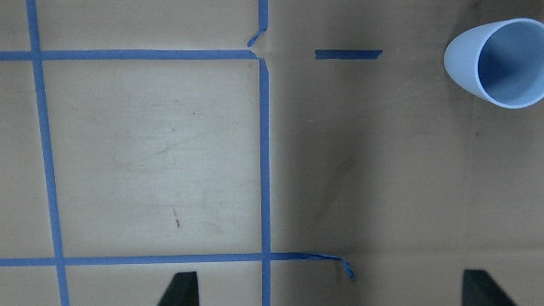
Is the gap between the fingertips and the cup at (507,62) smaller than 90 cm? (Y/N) Y
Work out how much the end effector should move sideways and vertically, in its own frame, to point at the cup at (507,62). right: 20.5 cm, then up: 8.7 cm
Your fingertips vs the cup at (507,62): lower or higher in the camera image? lower
